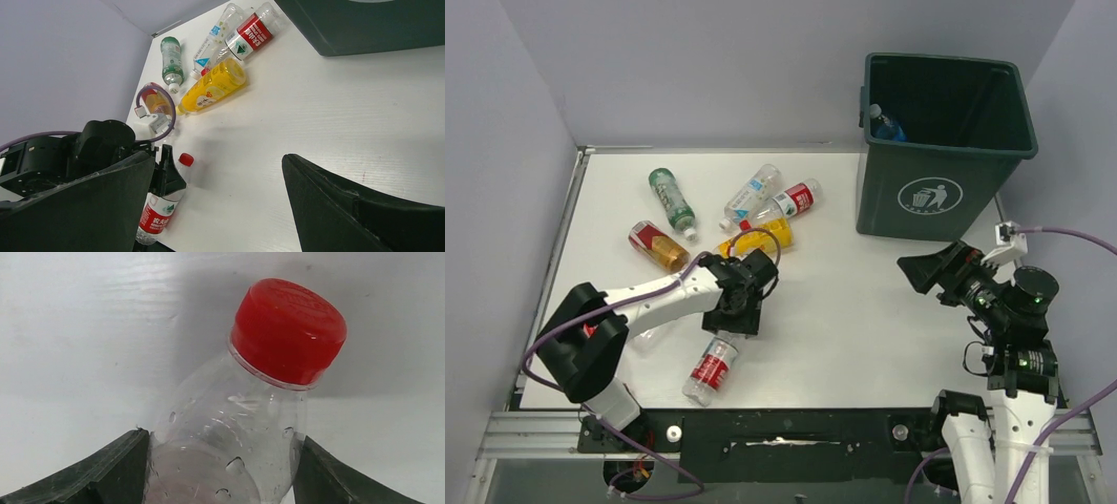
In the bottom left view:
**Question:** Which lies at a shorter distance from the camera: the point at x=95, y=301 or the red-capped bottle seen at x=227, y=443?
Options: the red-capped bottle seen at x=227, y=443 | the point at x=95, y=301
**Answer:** the red-capped bottle seen at x=227, y=443

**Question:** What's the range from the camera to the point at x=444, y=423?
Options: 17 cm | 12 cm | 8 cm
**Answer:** 17 cm

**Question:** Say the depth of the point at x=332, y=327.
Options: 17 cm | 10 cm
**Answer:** 10 cm

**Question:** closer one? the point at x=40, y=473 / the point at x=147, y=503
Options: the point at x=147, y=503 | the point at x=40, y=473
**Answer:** the point at x=147, y=503

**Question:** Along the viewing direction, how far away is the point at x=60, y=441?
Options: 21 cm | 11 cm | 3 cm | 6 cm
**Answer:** 21 cm

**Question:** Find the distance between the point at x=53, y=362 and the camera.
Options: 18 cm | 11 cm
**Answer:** 18 cm

